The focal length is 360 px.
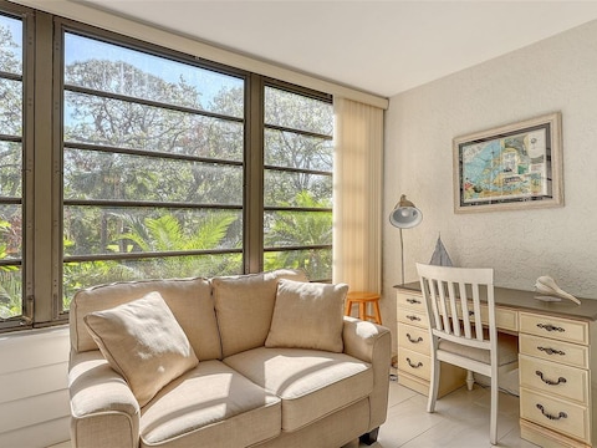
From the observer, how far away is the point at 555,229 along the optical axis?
2.38 metres

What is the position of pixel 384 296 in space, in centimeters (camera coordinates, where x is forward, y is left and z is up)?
(354, -86, -72)

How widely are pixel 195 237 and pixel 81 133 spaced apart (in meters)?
0.97

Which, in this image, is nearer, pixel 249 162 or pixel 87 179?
pixel 87 179

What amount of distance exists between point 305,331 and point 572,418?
146 cm

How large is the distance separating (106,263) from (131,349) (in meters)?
0.91

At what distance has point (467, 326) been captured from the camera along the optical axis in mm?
2109

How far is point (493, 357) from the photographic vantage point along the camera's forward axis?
2.01 m

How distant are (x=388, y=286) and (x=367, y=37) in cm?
221

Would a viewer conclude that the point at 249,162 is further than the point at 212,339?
Yes

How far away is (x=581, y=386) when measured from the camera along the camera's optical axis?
181cm

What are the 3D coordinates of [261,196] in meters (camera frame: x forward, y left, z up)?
(2.89, 0.29, 0.23)

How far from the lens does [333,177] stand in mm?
3260

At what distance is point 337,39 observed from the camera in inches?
96.3

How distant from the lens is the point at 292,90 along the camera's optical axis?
310 cm

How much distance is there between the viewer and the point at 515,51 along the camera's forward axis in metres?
2.58

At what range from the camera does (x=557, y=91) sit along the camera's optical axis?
2364mm

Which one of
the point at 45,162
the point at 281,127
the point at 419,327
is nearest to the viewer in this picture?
the point at 45,162

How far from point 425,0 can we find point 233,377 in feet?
7.54

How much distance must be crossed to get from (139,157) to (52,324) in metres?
1.13

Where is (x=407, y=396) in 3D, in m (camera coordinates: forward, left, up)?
(2.58, -0.79, -1.24)

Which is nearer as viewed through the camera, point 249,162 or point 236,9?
point 236,9

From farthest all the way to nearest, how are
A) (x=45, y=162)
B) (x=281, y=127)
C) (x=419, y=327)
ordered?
(x=281, y=127) → (x=419, y=327) → (x=45, y=162)
